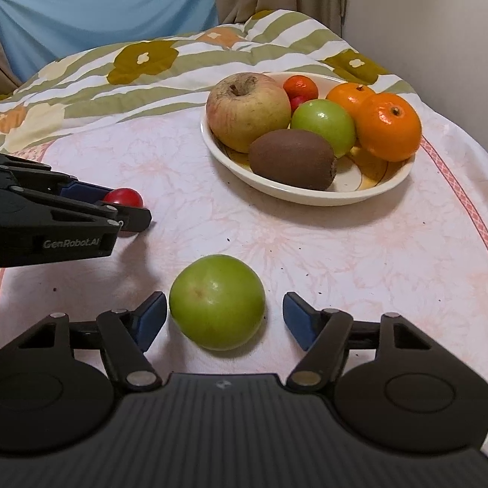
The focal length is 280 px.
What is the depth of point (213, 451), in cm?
3.6
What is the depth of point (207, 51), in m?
0.720
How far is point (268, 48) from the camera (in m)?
0.727
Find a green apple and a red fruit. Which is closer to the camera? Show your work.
Green apple: at (217, 297), depth ≈ 13.5 cm
Red fruit: at (127, 197), depth ≈ 20.9 cm
Comparison: 13.5 < 20.9
Closer to the camera: green apple
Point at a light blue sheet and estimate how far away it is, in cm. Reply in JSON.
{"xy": [38, 33], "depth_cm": 94.3}
